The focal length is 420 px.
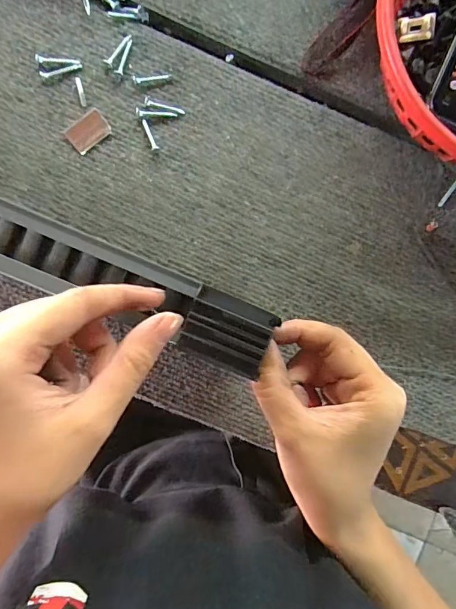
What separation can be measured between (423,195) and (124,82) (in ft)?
0.80

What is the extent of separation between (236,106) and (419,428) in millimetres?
284

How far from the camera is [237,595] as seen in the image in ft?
0.68

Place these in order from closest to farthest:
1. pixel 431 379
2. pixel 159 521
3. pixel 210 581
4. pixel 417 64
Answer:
pixel 210 581, pixel 159 521, pixel 417 64, pixel 431 379

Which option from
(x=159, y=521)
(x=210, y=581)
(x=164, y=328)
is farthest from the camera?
(x=159, y=521)

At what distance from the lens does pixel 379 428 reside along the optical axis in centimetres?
22.0

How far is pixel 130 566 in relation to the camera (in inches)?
8.48

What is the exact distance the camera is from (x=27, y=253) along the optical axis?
0.22 metres

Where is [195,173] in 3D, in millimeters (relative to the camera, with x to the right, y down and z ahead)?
(-24, -98, 317)

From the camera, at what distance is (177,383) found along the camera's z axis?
1.037ft

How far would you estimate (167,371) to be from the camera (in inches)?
12.43

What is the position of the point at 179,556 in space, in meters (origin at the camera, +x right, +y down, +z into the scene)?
(-0.026, 0.135, 0.228)

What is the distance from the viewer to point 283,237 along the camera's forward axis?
0.32 meters

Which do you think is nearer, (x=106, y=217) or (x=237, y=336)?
(x=237, y=336)

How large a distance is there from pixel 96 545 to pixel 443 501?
264 mm

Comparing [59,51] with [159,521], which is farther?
[59,51]

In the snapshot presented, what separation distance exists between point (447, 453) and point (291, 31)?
0.35 meters

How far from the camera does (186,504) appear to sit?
27.6cm

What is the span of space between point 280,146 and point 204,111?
0.207ft

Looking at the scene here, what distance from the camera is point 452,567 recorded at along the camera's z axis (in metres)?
1.52

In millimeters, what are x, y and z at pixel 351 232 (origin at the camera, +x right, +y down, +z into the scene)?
(95, -56, 326)

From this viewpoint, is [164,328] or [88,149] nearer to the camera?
[164,328]

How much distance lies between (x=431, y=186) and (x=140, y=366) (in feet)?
0.89
